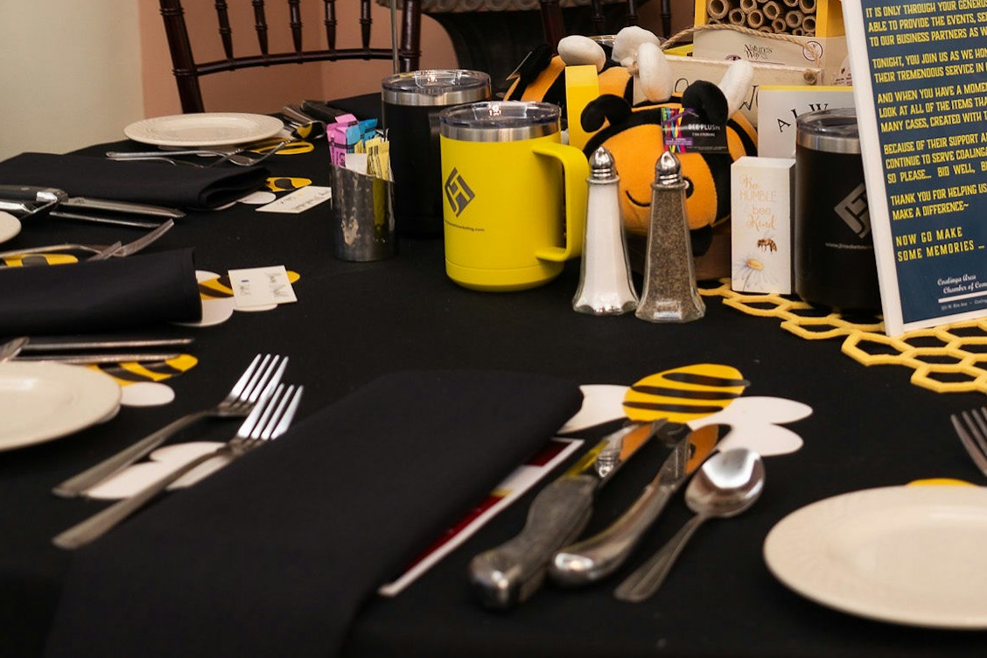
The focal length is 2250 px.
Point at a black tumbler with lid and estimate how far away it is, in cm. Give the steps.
Location: (832, 215)
Opposite edges: (823, 112), (841, 310)
Size in the image = √((841 - 823)² + (310 - 112)²) = 199 px
True size ≈ 12.4 cm
Depth = focal length · true size / size in the image = 2250 · 12.4 / 199 = 140.2 cm
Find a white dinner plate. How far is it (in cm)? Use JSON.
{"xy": [955, 555], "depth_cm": 104.5}
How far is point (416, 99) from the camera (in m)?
1.584
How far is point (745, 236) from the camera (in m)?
1.459
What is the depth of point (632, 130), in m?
1.502
